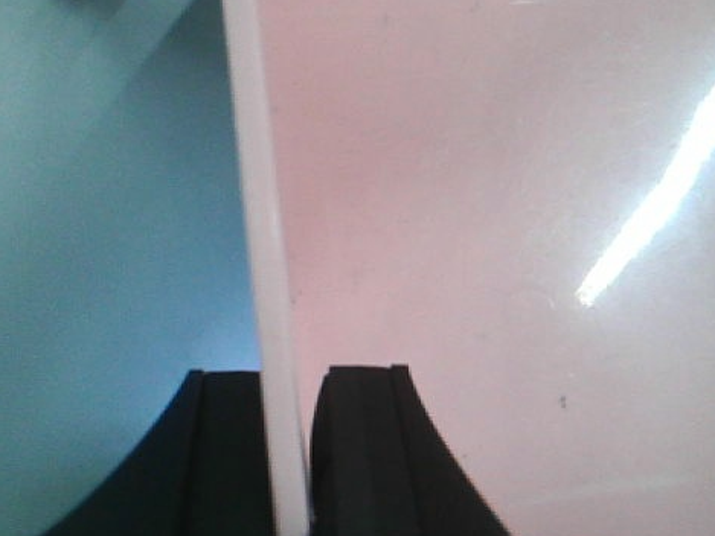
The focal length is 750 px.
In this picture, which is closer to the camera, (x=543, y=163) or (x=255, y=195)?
(x=255, y=195)

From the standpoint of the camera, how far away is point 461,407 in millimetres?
194

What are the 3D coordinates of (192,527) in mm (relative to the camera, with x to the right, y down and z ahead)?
(-17, 27, 79)

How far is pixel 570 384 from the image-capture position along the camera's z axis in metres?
0.204

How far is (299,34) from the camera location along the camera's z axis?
19.2cm

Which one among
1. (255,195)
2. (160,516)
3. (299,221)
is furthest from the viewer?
(299,221)

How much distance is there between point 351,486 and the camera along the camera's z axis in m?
0.081

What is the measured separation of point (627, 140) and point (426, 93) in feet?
0.190

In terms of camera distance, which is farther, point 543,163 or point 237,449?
point 543,163

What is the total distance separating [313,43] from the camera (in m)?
0.194

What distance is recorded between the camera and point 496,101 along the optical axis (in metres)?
0.210

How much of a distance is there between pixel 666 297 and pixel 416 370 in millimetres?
74

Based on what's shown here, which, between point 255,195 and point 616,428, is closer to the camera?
point 255,195

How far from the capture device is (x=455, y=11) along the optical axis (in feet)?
0.674

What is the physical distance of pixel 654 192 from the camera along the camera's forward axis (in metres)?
0.215

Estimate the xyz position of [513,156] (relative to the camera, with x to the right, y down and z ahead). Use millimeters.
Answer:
(43, -31, 212)

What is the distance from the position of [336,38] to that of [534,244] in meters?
0.078

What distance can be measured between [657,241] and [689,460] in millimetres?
58

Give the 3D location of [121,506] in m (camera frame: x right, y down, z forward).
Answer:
(-0.024, 0.025, 0.078)

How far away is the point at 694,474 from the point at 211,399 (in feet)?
0.490

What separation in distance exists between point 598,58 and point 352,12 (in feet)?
0.231

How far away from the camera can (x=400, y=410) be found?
98 millimetres

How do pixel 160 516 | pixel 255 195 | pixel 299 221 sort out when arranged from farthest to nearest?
1. pixel 299 221
2. pixel 255 195
3. pixel 160 516
